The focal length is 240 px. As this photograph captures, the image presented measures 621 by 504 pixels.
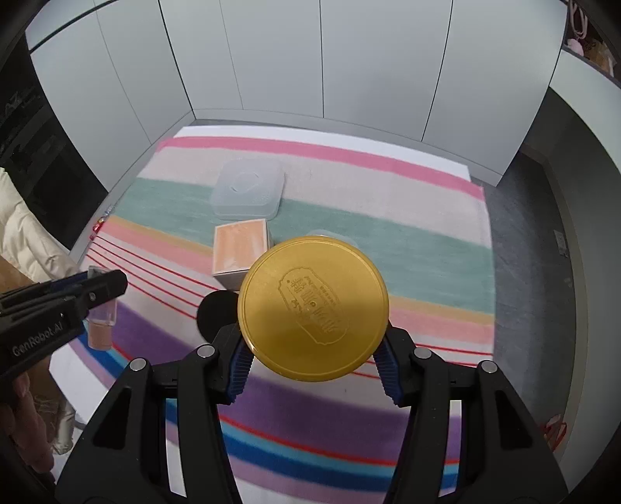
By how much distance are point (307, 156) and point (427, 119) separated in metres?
0.804

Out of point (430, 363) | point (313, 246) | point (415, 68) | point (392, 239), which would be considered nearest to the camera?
point (430, 363)

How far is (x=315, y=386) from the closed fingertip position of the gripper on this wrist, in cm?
9.9

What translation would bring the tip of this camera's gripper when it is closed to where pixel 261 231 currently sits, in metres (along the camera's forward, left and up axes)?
(0.077, 0.045, 0.048)

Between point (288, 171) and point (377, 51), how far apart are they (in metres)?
0.768

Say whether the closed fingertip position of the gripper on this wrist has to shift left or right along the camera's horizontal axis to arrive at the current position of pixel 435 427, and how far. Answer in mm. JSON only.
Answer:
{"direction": "right", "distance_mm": 30}

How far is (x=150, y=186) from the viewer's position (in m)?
0.317

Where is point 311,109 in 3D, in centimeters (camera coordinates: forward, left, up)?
(101.4, 0.2, 64.2)

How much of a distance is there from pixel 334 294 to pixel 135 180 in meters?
0.426

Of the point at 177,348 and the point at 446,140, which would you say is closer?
the point at 177,348

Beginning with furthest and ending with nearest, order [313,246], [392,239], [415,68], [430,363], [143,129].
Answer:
[143,129] > [415,68] > [392,239] > [313,246] > [430,363]

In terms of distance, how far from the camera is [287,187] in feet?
0.960

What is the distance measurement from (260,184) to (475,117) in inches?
37.12

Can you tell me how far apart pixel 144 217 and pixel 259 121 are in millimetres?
1104

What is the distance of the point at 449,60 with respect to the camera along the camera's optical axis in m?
0.555

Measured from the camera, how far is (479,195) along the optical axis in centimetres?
27.7

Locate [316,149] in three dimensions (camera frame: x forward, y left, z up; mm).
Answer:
(329, -6, 139)

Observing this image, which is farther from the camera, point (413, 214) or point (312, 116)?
point (312, 116)

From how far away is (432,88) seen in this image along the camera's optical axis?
2.264ft

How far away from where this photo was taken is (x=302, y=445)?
15.0 cm

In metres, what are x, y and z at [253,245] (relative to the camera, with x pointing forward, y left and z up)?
(0.199, 0.050, -0.001)

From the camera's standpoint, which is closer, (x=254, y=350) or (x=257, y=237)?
(x=254, y=350)

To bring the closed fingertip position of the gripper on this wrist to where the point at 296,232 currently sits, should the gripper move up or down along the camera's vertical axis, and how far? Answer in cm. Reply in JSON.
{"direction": "up", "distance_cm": 4.9}

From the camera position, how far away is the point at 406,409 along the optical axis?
16.0 centimetres

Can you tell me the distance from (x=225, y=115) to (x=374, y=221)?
1347 mm

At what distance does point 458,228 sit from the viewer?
0.251m

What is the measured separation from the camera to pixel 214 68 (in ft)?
3.029
